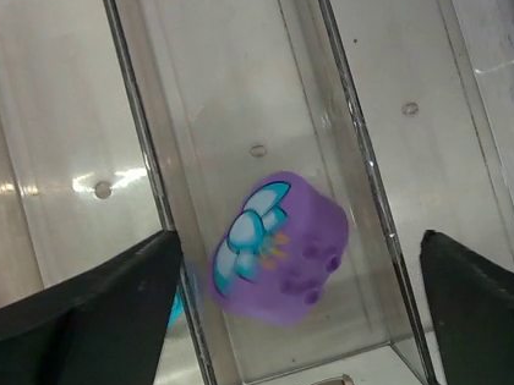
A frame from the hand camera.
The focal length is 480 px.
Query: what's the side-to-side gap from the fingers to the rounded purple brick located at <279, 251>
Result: 0.8 centimetres to the left
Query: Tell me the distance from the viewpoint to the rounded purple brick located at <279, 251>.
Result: 19.6 centimetres
